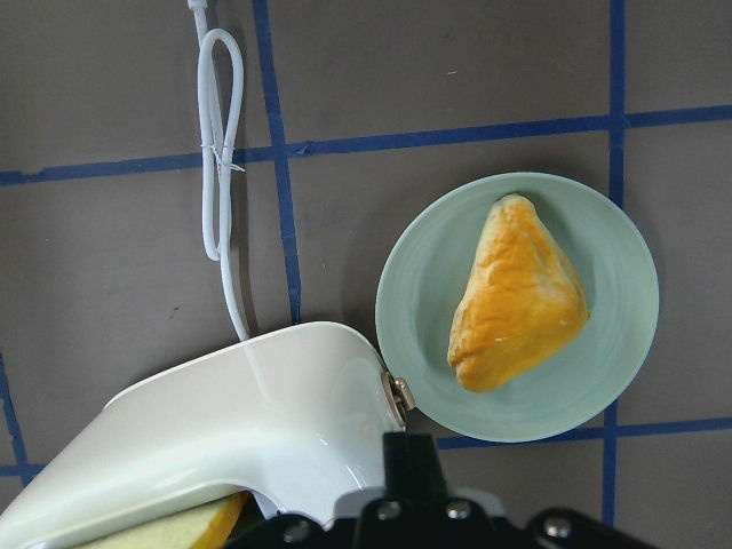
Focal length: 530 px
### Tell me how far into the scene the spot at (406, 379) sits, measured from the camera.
about 39.7 centimetres

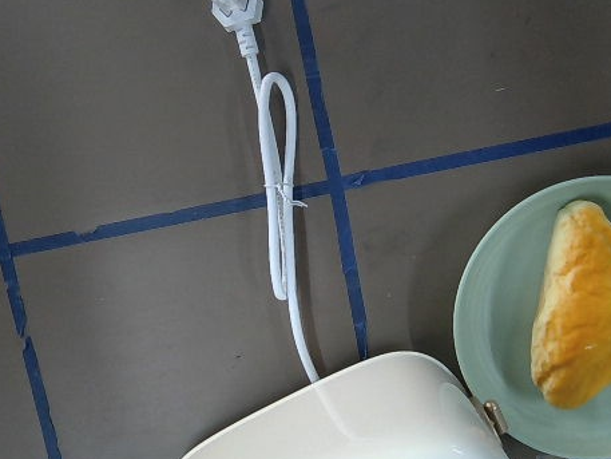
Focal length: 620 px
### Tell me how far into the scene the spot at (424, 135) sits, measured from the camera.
about 44.0 centimetres

